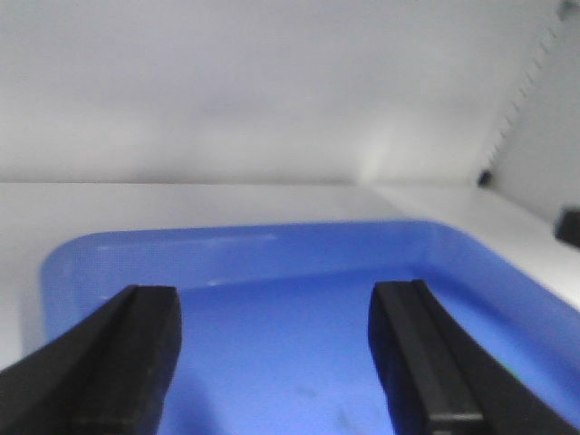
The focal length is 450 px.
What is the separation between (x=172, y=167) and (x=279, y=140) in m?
0.11

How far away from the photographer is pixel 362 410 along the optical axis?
22.2cm

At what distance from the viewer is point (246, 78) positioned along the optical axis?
40.3 centimetres

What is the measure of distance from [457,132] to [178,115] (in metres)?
0.38

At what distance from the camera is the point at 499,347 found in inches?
11.67

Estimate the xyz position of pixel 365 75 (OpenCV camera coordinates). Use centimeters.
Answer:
(8.8, -13.0, 46.8)

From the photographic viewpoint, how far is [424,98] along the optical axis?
20.73 inches

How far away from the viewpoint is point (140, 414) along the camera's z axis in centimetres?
6.9

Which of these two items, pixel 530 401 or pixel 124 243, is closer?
pixel 530 401

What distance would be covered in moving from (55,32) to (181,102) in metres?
0.11

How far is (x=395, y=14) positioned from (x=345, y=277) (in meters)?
0.28

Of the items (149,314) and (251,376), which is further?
(251,376)

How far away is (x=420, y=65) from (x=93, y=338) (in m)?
0.49

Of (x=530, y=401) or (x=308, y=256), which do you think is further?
(x=308, y=256)

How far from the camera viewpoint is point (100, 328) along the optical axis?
0.273ft

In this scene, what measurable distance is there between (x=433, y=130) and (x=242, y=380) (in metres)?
0.44

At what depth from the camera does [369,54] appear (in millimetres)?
457

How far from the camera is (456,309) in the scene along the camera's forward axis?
32.6 cm

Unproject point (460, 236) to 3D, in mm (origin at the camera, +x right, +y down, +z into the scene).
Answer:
(149, 30, 375)

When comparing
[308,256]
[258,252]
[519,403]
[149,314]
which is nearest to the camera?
[519,403]

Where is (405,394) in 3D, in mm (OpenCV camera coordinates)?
(22, 35, 80)

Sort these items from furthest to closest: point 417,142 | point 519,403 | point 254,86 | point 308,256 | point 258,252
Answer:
point 417,142 → point 254,86 → point 308,256 → point 258,252 → point 519,403

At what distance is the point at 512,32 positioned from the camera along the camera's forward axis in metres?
0.55
